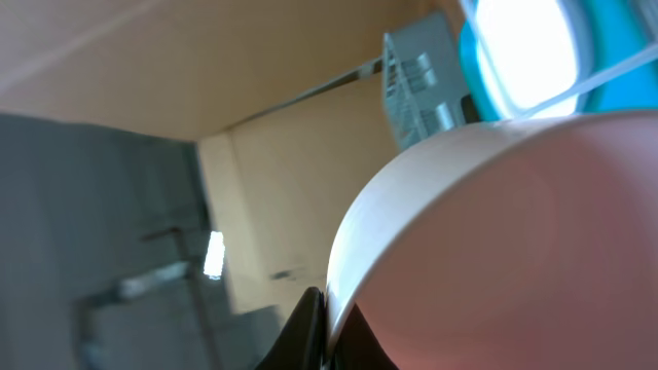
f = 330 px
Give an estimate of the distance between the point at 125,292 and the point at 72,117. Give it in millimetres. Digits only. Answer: 2556
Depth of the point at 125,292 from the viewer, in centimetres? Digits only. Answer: 274.2
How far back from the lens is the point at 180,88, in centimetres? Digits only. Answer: 72.1
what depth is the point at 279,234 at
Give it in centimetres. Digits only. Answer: 125.4
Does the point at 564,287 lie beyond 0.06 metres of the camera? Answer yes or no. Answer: yes
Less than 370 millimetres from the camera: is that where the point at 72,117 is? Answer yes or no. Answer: no
